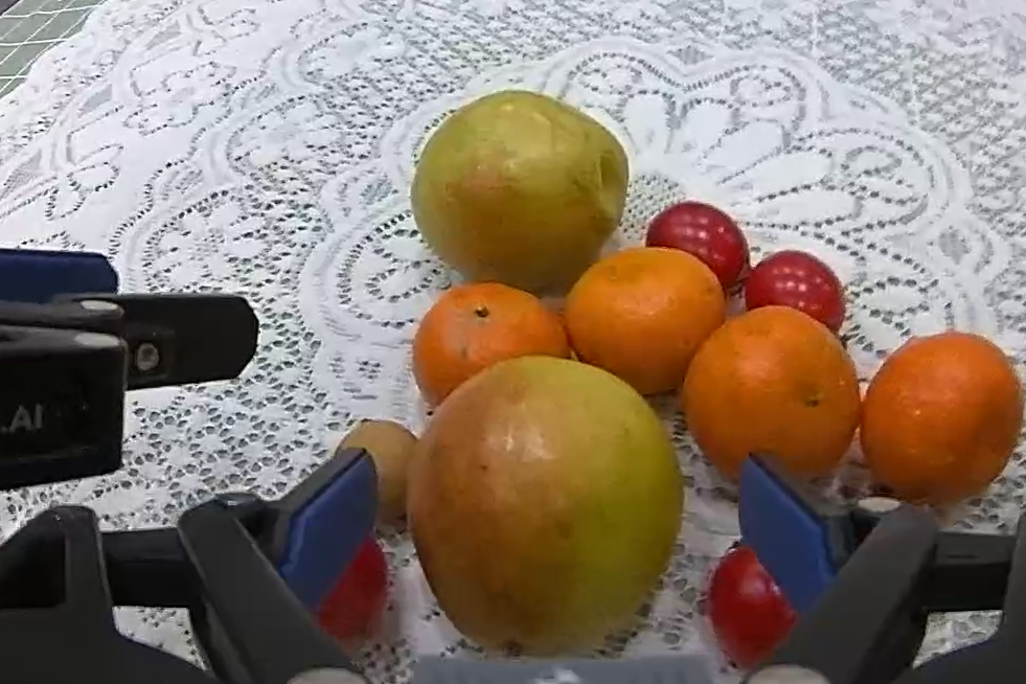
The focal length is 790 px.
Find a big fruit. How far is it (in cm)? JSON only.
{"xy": [545, 481], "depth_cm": 15.4}
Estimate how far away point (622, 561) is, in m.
0.155
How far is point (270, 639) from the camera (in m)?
0.062
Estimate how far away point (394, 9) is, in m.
0.423
